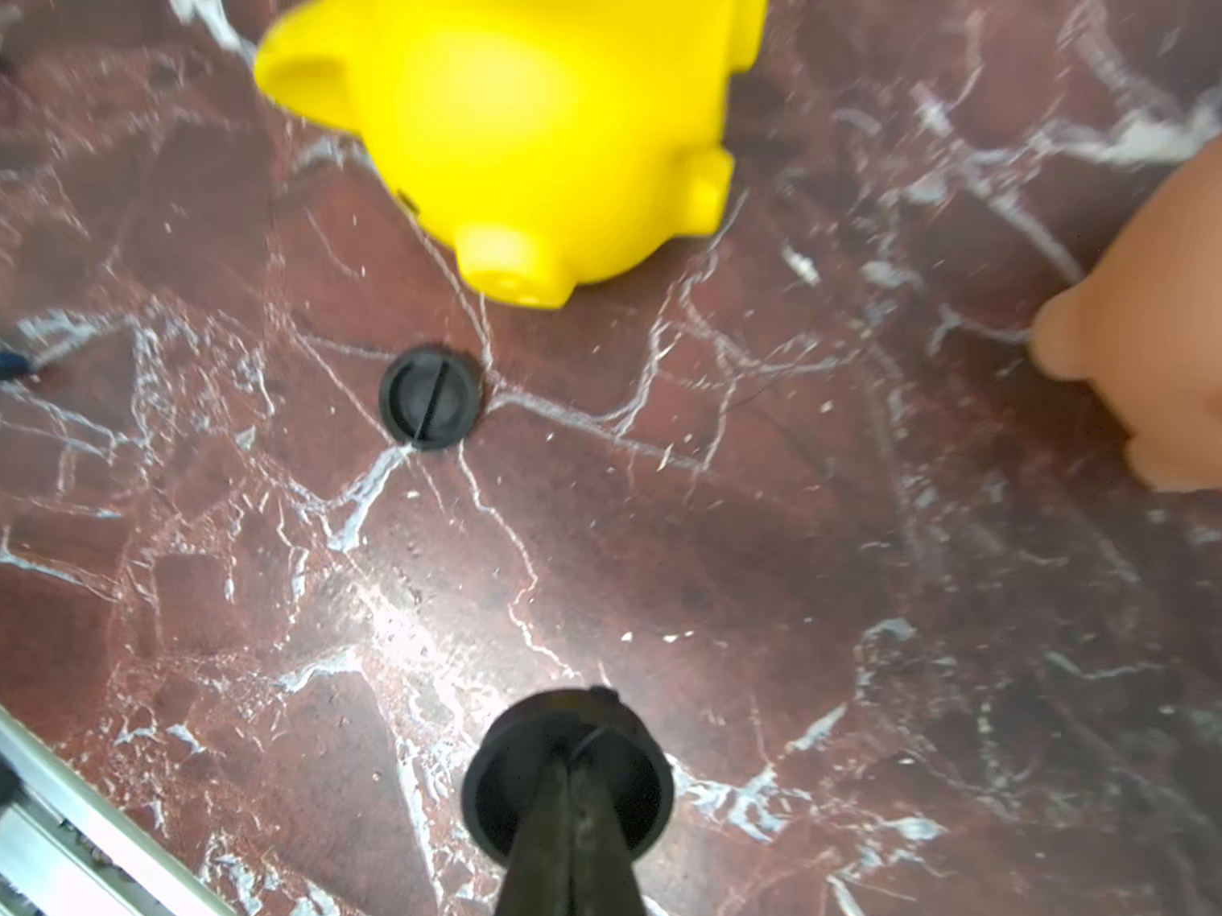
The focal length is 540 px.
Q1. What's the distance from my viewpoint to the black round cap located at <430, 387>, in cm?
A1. 19 cm

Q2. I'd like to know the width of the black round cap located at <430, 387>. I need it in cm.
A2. 4 cm

